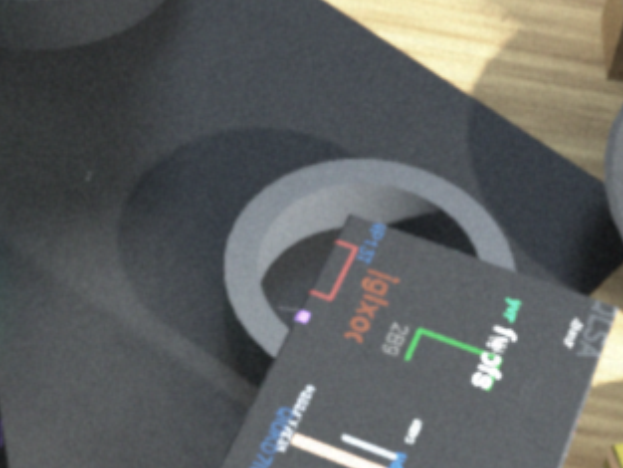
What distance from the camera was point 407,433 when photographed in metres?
0.36

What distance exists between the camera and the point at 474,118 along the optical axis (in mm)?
629

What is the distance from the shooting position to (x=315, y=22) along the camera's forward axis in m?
0.66

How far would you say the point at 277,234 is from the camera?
1.870 ft

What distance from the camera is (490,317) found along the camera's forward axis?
384 mm

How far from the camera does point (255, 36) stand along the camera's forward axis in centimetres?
65.0
